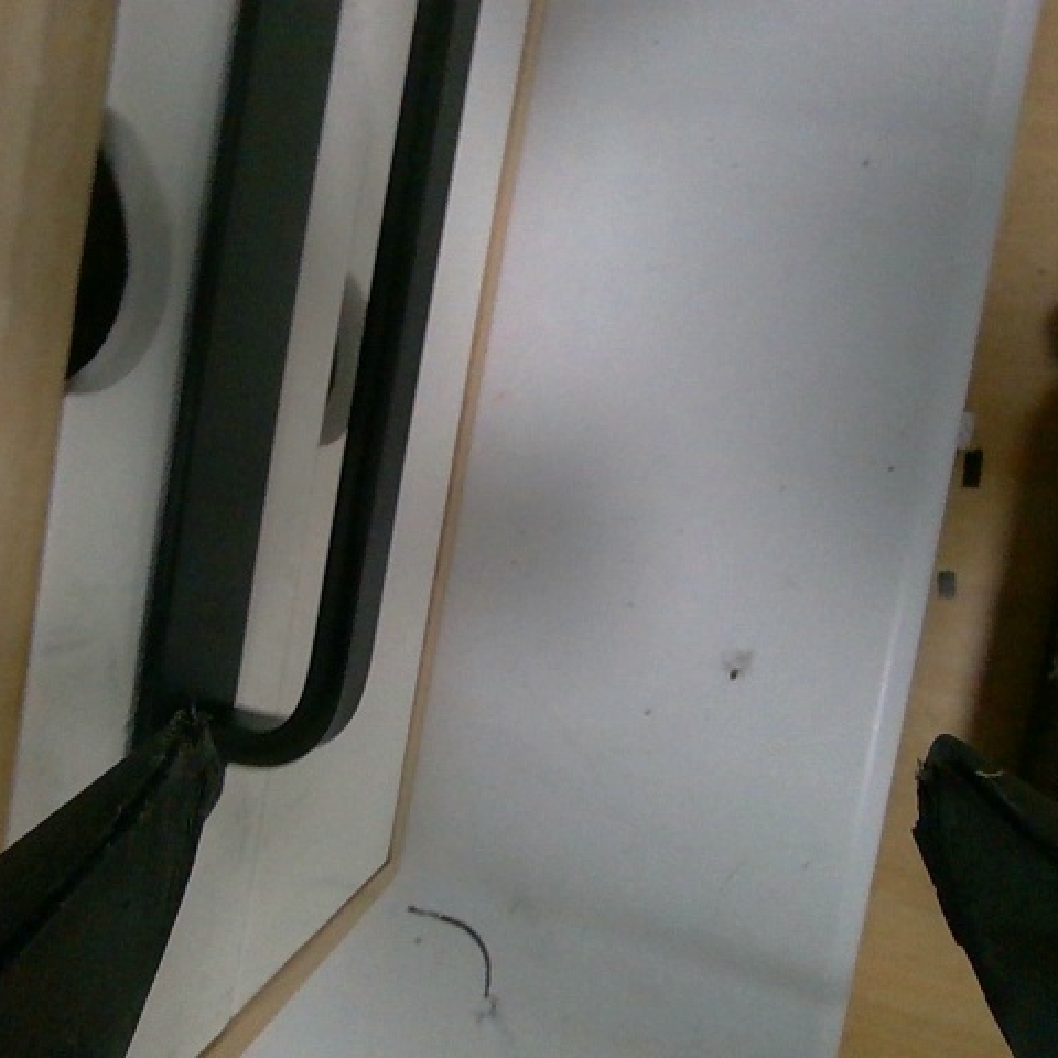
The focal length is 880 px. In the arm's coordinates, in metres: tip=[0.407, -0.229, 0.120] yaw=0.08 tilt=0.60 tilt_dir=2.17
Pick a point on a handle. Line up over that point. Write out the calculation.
Handle: at (241, 400)
Where the gripper would land: (678, 603)
Gap right in the picture ≈ -0.062 m
Gap up in the picture ≈ 0.043 m
Picture right, in the arm's axes = (cos(yaw), sin(yaw)) = (cos(0.08), sin(0.08)) = (0.997, 0.080)
Picture up, in the arm's axes = (-sin(yaw), cos(yaw)) = (-0.080, 0.997)
Move = gap right × picture right + gap up × picture up = -0.062 × (0.997, 0.080) + 0.043 × (-0.080, 0.997) = (-0.065, 0.038) m
Goal = tip + move = (0.407, -0.229) + (-0.065, 0.038) = (0.342, -0.191) m
Distance to move = √((-0.065)² + 0.038²) = 0.075 m
Lined up before moving (within 0.02 m)? 0.075 ≥ 0.02, so no
